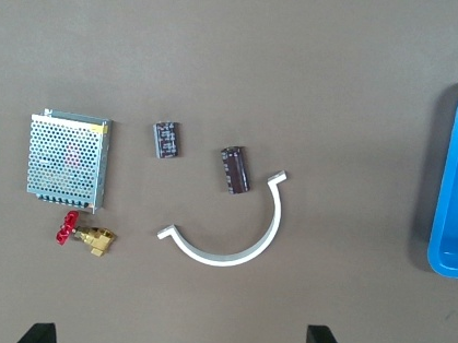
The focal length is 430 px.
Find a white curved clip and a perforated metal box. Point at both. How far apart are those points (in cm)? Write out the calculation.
White curved clip: pixel (222, 260), depth ≈ 61.0 cm
Perforated metal box: pixel (69, 144), depth ≈ 57.1 cm
Difference in the image plane ≈ 26.4 cm
Depth difference = 61.0 - 57.1 = 3.9 cm
Total distance = √(difference in the image plane² + depth difference²) = √(26.4² + 3.9²) = 26.7 cm
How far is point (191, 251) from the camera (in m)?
0.61
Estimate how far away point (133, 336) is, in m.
0.66
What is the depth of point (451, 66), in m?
0.55
